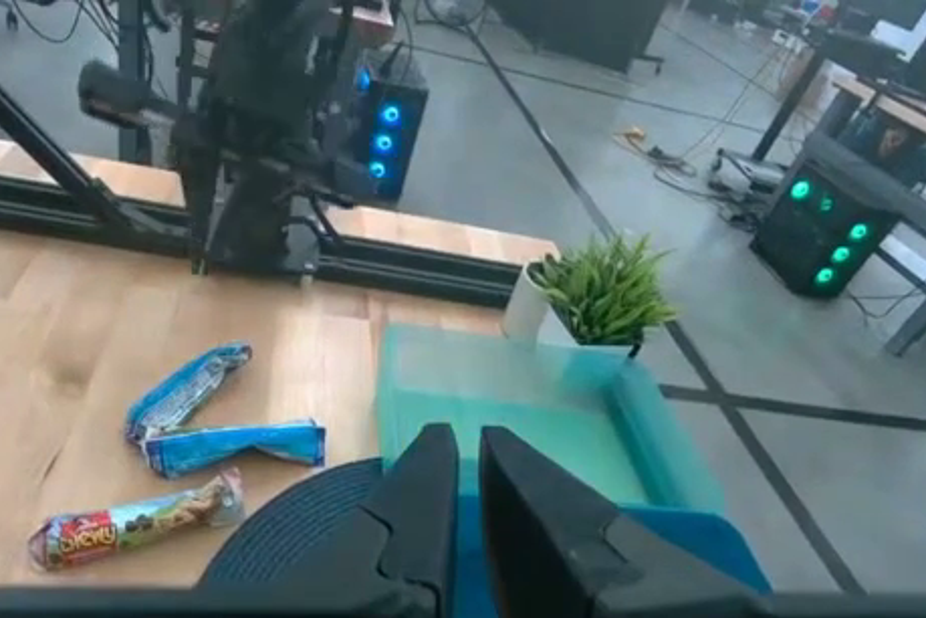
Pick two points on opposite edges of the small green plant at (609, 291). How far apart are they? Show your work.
Real size ~ 10.3 cm
Endpoints: (549, 300), (659, 285)
Apparent size = sqrt((659 - 549)**2 + (300 - 285)**2) = 111 px
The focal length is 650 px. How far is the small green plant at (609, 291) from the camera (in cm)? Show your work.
Depth = focal length * real size / apparent size = 650 * 10.3 / 111 = 60.3 cm
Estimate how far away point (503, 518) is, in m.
0.090
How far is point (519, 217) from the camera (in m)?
3.333
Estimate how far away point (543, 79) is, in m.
5.359
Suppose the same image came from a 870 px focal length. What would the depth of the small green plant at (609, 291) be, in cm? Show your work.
Depth = focal length * real size / apparent size = 870 * 10.3 / 111 = 80.7 cm
